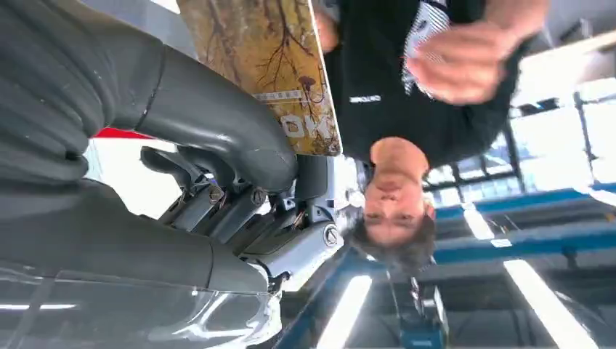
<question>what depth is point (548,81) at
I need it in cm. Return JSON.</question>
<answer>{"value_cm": 228.6}</answer>
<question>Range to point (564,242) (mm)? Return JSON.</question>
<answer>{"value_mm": 3483}</answer>
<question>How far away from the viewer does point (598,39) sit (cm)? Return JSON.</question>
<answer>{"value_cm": 197.9}</answer>
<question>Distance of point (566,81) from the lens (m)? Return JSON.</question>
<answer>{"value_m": 2.258}</answer>
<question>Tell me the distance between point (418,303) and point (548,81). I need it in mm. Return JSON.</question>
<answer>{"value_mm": 1866}</answer>
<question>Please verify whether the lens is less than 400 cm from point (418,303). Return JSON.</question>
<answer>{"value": true}</answer>
